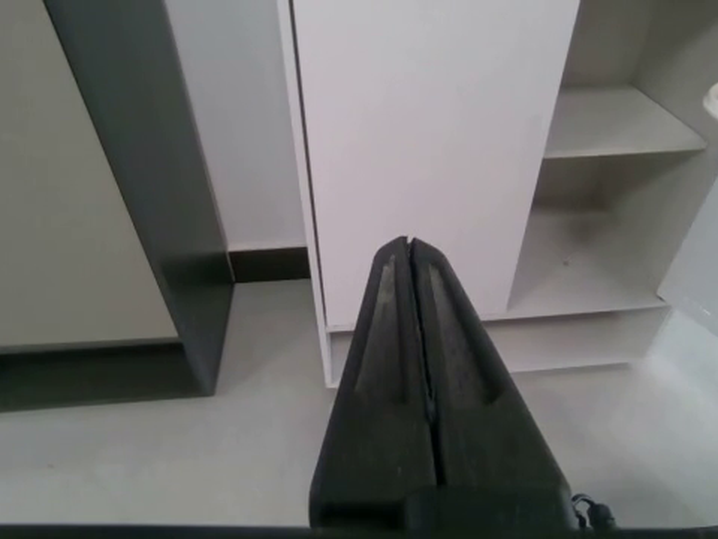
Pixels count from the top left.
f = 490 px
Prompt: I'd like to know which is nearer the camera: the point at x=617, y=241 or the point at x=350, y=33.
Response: the point at x=350, y=33

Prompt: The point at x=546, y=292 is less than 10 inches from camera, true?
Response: no

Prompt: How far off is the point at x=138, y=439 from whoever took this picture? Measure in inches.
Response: 24.2 inches

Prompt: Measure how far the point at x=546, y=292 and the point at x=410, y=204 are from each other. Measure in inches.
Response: 9.6 inches

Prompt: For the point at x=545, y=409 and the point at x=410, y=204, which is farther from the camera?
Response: the point at x=545, y=409

